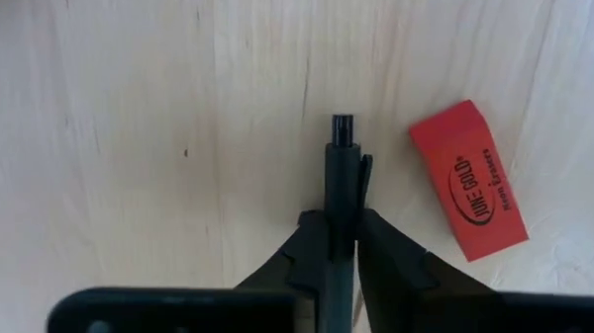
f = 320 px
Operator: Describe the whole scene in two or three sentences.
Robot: A dark pen is held upright in the frame between the black fingers of a gripper, above a pale wood-grain surface. To its right lies a red eraser with black printing on it. The rest of the surface in view is mostly bare.
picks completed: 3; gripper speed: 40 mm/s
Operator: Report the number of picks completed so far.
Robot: 3 picks
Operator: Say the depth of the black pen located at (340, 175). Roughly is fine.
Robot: Seen from the camera, the black pen located at (340, 175) lies at a depth of 3 inches.
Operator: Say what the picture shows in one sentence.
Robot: It shows a black gripper around a dark pen over a light wooden surface, with a red eraser lying nearby.
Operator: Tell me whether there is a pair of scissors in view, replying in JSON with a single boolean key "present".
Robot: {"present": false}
